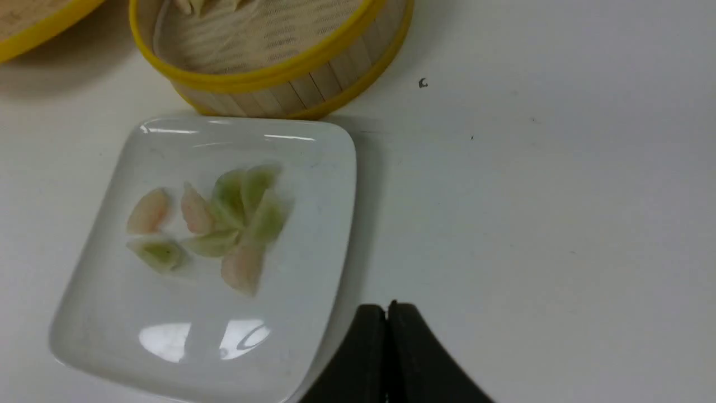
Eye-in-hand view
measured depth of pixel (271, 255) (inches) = 16
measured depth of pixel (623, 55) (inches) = 16
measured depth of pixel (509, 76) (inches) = 17
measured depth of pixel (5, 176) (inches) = 21
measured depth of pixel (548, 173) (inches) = 15
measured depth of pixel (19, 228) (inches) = 19
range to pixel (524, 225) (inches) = 15
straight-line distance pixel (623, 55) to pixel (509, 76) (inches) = 3
